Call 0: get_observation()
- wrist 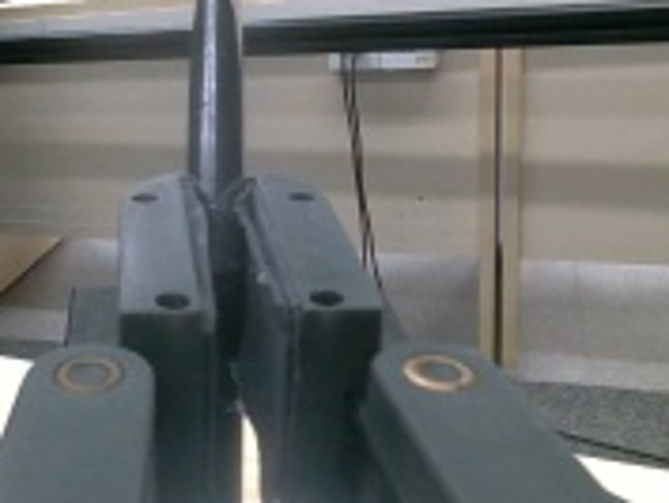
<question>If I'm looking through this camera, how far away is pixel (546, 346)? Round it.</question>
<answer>roughly 1.7 meters</answer>
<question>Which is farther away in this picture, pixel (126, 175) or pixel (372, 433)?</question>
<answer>pixel (126, 175)</answer>
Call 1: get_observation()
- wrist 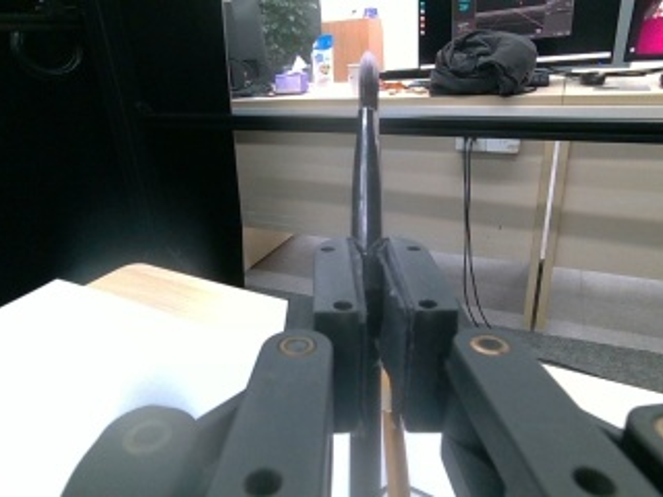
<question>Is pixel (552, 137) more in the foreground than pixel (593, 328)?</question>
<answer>yes</answer>
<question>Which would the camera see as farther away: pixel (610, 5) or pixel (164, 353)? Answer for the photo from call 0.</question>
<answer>pixel (610, 5)</answer>
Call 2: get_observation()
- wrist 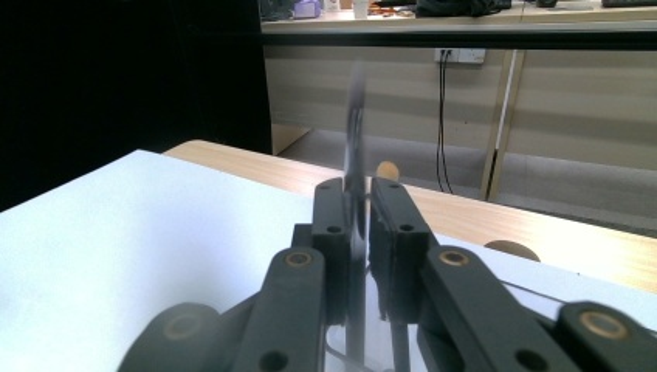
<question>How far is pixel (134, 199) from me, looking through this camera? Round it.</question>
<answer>roughly 0.4 meters</answer>
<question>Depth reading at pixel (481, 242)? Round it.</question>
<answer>roughly 0.3 meters</answer>
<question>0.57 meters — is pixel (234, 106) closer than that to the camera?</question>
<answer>no</answer>
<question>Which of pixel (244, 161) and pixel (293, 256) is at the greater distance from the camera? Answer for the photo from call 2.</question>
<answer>pixel (244, 161)</answer>
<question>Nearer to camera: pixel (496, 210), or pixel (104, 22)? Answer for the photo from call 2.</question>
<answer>pixel (496, 210)</answer>
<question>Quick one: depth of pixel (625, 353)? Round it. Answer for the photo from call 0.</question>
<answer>roughly 1.7 meters</answer>
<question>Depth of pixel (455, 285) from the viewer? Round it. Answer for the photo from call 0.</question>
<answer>roughly 1.7 meters</answer>
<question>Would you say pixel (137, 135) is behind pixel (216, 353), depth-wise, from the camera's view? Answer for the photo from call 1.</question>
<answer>yes</answer>
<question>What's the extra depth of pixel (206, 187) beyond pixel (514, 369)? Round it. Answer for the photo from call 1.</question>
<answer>roughly 1.3 meters</answer>
